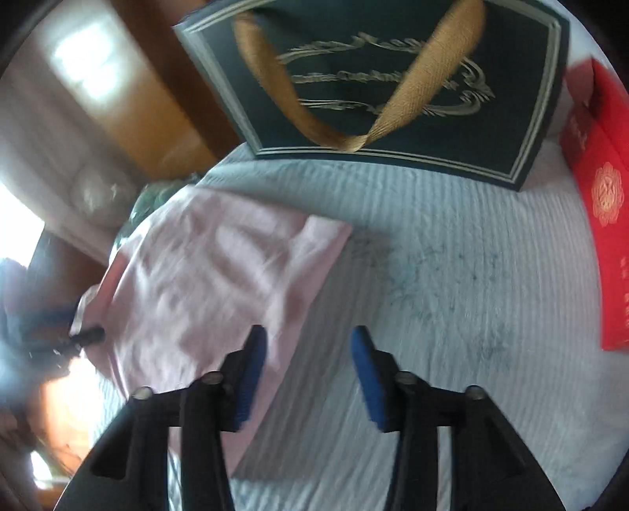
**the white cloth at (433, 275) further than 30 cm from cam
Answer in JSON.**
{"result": false}

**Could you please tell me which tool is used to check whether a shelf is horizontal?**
A spirit level

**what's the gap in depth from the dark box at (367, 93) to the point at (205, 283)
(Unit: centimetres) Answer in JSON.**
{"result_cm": 3.9}

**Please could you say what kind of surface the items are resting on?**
A pale, ribbed fabric cover

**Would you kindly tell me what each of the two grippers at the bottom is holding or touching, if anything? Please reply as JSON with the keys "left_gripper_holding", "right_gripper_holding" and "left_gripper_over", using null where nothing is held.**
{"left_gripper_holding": null, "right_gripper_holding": null, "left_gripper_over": "pink cloth"}

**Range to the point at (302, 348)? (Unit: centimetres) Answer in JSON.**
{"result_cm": 17.7}

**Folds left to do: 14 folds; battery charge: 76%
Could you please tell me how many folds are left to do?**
There are 14 folds left to do.

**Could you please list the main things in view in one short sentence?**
There is a pink cloth, a dark green bag with a gold ribbon handle, a red box or bag, a pale striped cover and two black grippers with blue tips.

